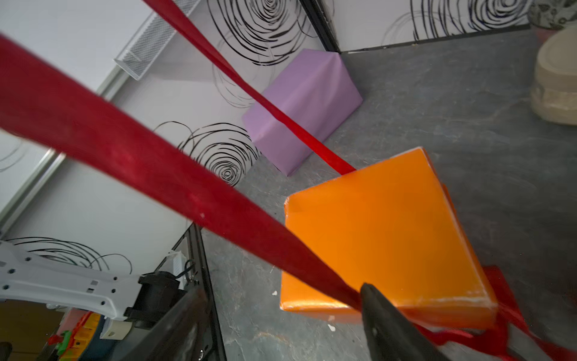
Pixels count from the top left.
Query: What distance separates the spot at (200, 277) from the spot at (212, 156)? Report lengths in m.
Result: around 0.341 meters
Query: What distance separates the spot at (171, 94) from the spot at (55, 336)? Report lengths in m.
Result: around 0.816 meters
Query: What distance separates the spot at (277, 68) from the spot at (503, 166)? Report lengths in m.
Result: around 0.597 meters
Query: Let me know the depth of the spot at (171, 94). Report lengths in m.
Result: around 0.555 meters
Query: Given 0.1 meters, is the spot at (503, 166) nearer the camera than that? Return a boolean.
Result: false
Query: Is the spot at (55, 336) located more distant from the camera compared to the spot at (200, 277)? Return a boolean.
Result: true
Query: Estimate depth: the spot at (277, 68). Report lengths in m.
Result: around 0.659 meters
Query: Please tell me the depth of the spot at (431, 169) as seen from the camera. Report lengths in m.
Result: around 0.191 meters
